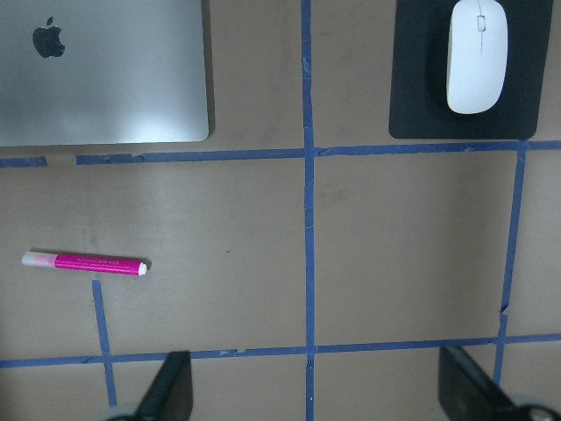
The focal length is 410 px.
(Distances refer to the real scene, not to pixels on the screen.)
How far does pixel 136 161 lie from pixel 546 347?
0.55 metres

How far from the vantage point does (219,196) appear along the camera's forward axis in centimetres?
44.7

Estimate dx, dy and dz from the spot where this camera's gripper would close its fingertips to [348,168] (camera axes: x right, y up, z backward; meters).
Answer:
(0.058, 0.103, -0.287)

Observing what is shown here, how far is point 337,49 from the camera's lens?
1.371 ft

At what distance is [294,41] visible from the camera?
0.41 meters

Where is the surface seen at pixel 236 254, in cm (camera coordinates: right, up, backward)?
(-5.7, -5.4, -46.3)

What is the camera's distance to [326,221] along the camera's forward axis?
1.507 ft

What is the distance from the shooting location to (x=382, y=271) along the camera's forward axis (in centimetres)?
47.7

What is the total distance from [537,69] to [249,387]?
1.616 ft

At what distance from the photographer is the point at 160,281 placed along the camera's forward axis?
46.7 cm

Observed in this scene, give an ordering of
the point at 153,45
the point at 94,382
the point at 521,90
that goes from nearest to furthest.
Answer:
the point at 153,45
the point at 521,90
the point at 94,382

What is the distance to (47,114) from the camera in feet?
1.36

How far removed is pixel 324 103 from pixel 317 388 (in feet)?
1.14

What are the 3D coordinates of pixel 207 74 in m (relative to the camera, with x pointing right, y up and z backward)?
(-0.081, 0.137, -0.415)

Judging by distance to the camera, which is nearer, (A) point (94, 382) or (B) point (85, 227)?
(B) point (85, 227)

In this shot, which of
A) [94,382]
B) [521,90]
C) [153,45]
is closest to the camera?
[153,45]

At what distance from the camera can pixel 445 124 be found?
17.34 inches

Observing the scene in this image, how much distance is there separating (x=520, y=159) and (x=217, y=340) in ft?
1.34

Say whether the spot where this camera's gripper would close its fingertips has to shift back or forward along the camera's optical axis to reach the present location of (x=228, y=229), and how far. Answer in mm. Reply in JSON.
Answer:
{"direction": "forward", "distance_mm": 297}

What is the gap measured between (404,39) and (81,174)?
0.37 metres

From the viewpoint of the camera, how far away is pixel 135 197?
1.454ft

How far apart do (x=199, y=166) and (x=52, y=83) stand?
0.545 feet

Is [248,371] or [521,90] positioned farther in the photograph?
[248,371]

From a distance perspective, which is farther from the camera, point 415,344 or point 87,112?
point 415,344

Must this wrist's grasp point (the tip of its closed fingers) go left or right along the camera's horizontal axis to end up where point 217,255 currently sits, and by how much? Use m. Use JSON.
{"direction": "left", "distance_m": 0.088}

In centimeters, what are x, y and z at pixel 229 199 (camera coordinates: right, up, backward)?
(-6.3, 0.9, -44.8)

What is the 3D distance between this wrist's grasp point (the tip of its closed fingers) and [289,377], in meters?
0.38
